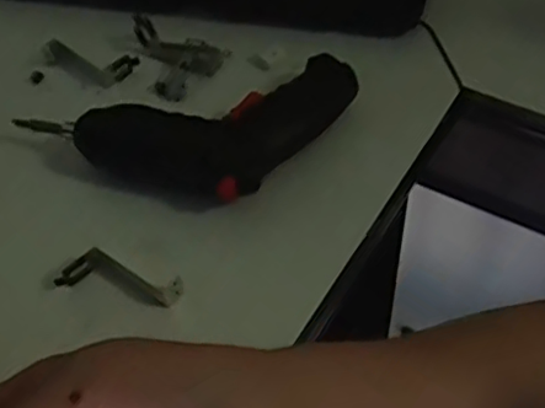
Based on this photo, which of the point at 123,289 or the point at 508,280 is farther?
the point at 508,280

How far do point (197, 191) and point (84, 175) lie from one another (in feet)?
0.250

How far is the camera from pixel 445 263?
681 mm

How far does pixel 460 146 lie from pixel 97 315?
298 mm

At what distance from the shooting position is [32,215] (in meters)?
0.441

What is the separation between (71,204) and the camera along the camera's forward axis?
17.47 inches

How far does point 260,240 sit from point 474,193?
24.4cm

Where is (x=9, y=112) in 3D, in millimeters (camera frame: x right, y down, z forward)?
(-179, -62, 500)

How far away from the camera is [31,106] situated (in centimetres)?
50.0

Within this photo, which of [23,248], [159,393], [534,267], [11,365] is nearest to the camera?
[159,393]

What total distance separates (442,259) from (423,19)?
0.247 meters

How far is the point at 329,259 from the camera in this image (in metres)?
0.418

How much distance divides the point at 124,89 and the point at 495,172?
0.277 m

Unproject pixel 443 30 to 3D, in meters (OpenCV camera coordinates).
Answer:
(0.120, -0.122, 0.518)

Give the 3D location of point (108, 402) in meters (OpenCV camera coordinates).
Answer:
(-0.044, 0.054, 0.195)

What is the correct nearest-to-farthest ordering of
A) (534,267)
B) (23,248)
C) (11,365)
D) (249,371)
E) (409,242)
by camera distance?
(249,371) → (11,365) → (23,248) → (534,267) → (409,242)

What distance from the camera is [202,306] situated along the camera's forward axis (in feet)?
1.293

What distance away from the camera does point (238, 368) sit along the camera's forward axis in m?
0.217

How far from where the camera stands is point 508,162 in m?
0.526

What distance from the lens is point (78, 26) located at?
1.799ft

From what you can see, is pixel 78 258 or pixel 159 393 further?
pixel 78 258

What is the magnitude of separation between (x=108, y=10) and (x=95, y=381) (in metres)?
0.412

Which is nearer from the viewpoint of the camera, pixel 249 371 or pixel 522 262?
pixel 249 371
